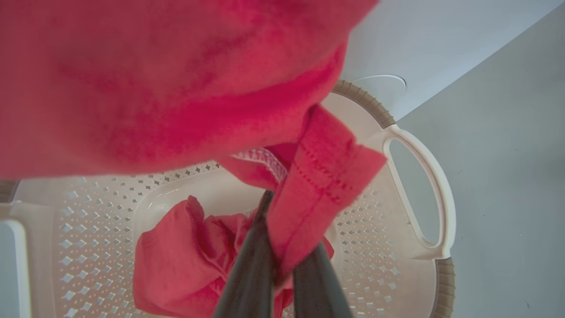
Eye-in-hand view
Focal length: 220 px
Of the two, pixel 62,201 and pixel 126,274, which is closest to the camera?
Pixel 62,201, by the look of it.
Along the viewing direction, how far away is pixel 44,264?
About 186 mm from the camera.
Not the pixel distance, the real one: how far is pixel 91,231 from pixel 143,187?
The distance is about 72 mm.
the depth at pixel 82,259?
Roughly 229 mm.
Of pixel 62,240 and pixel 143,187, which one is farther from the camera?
I'd go with pixel 143,187.
